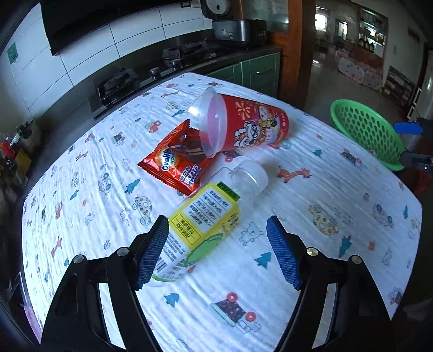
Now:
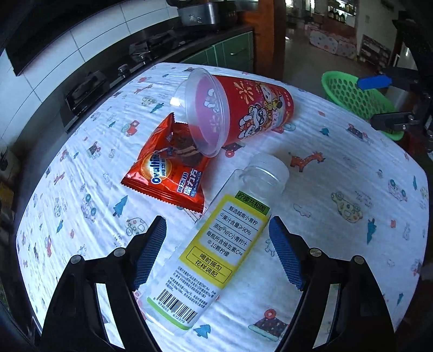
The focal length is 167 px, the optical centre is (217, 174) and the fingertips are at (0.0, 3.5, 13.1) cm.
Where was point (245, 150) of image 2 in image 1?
[241, 158]
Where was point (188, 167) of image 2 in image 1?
[191, 162]
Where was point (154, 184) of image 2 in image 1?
[163, 171]
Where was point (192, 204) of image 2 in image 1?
[188, 191]
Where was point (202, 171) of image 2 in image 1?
[202, 167]
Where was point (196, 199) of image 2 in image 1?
[193, 188]
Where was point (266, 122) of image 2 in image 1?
[260, 137]
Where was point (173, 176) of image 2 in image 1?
[178, 167]
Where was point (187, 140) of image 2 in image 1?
[196, 142]
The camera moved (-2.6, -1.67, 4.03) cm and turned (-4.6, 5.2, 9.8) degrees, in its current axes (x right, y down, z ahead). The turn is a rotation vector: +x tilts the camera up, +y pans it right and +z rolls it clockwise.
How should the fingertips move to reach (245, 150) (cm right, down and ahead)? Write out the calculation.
Same point in image 1: (241, 158)
Lens distortion: small
With the camera's turn undone = (241, 158) rotated by (4.6, -5.2, -9.8) degrees = (222, 142)
Shift in x = 222 − 245 = -23 px
Pixels from centre = 222 − 217 = 5 px
Depth = (focal length × move right − pixels from centre × move ahead) ÷ shift = (167 × (-2.6) − 5 × 4.03) ÷ (-23) = (-434.2 − 20.15) ÷ (-23) = -454.35 ÷ (-23) = 19.8 cm
Right of the camera = (x − centre x) × depth ÷ focal length = (245 − 217) × 19.8 ÷ 167 = 3.3 cm
Down from the camera = (y − centre y) × depth ÷ focal length = (150 − 174) × 19.8 ÷ 167 = -2.8 cm
From the fingertips = (right, down, depth) − fingertips = (3.3, -2.8, 19.8) − (0.0, 3.5, 13.1) = (3.3, -6.3, 6.7) cm
Between the fingers? no
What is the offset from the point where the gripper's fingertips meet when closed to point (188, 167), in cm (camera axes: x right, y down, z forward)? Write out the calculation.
Same point in image 1: (191, 162)
Lens distortion: small
With the camera's turn undone = (191, 162) rotated by (4.6, -5.2, -9.8) degrees = (172, 154)
Shift in x = 172 − 188 = -16 px
Pixels from centre = 172 − 217 = -45 px
Depth = (focal length × move right − pixels from centre × move ahead) ÷ shift = (167 × (-2.6) − (-45) × 4.03) ÷ (-16) = (-434.2 − (-181.35)) ÷ (-16) = -252.85 ÷ (-16) = 15.8 cm
Right of the camera = (x − centre x) × depth ÷ focal length = (188 − 217) × 15.8 ÷ 167 = -2.7 cm
Down from the camera = (y − centre y) × depth ÷ focal length = (167 − 174) × 15.8 ÷ 167 = -0.7 cm
From the fingertips = (right, down, depth) − fingertips = (-2.7, -0.7, 15.8) − (0.0, 3.5, 13.1) = (-2.7, -4.2, 2.7) cm
Between the fingers? no
